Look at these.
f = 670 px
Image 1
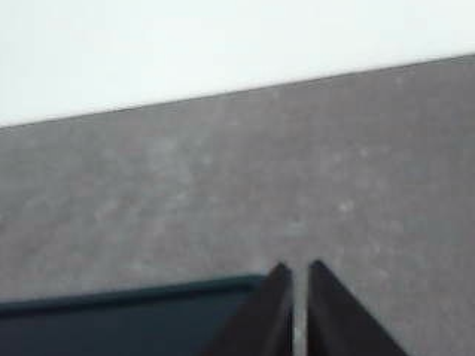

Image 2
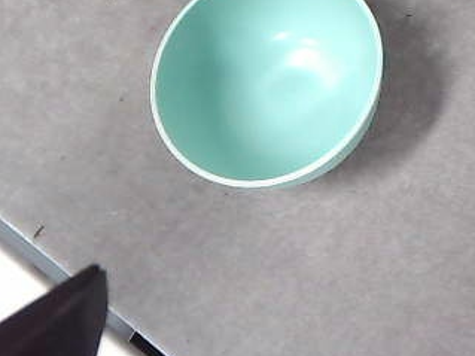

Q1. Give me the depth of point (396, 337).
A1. 324 mm

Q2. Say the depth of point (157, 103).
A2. 346 mm

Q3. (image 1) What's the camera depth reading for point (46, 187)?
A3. 685 mm

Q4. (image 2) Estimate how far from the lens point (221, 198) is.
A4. 379 mm

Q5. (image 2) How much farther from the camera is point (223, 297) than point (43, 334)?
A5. 260 mm

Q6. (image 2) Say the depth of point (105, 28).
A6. 439 mm

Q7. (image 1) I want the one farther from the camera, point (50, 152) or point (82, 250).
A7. point (50, 152)

